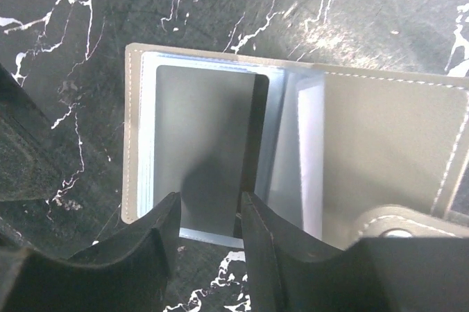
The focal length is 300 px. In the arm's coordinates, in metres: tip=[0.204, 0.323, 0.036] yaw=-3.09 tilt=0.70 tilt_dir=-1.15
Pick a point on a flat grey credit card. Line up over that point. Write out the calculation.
Flat grey credit card: pixel (200, 136)
Going straight down, the gripper lands at: (215, 192)
Offset right in the picture ≈ -0.007 m
Offset up in the picture ≈ 0.029 m
Picture right, in the arm's axes = (cos(yaw), sin(yaw)) = (cos(-3.09), sin(-3.09)) = (-0.999, -0.052)
Picture up, in the arm's axes = (-sin(yaw), cos(yaw)) = (0.052, -0.999)
Move = offset right × picture right + offset up × picture up = -0.007 × (-0.999, -0.052) + 0.029 × (0.052, -0.999) = (0.009, -0.029) m
Target = tip + move = (0.204, 0.323) + (0.009, -0.029) = (0.213, 0.294) m
Distance to move = √(0.009² + (-0.029)²) = 0.030 m
Lined up to begin with (within 0.02 m)? 0.030 ≥ 0.02, so no
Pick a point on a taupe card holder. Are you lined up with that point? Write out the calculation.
Taupe card holder: pixel (391, 136)
Going straight down, the gripper lands at: (215, 192)
Offset right in the picture ≈ 0.081 m
Offset up in the picture ≈ 0.032 m
Picture right, in the arm's axes = (cos(yaw), sin(yaw)) = (cos(-3.09), sin(-3.09)) = (-0.999, -0.052)
Picture up, in the arm's axes = (-sin(yaw), cos(yaw)) = (0.052, -0.999)
Move = offset right × picture right + offset up × picture up = 0.081 × (-0.999, -0.052) + 0.032 × (0.052, -0.999) = (-0.079, -0.036) m
Target = tip + move = (0.204, 0.323) + (-0.079, -0.036) = (0.125, 0.287) m
Distance to move = √((-0.079)² + (-0.036)²) = 0.087 m
Lined up (within 0.02 m)? 0.087 ≥ 0.02, so no
